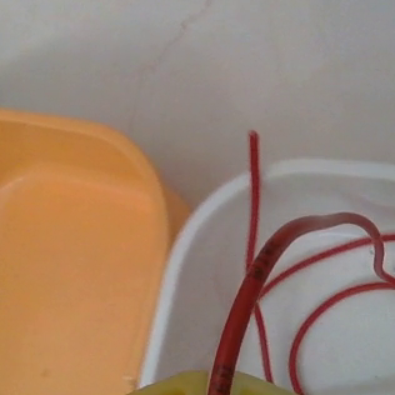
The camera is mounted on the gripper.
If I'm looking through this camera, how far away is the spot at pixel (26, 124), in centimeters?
21.4

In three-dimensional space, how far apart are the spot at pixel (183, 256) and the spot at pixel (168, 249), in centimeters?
0.6

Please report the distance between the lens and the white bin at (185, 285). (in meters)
0.178

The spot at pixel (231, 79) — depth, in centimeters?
25.4

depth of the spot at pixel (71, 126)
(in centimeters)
20.2

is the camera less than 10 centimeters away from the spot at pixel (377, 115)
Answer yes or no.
no

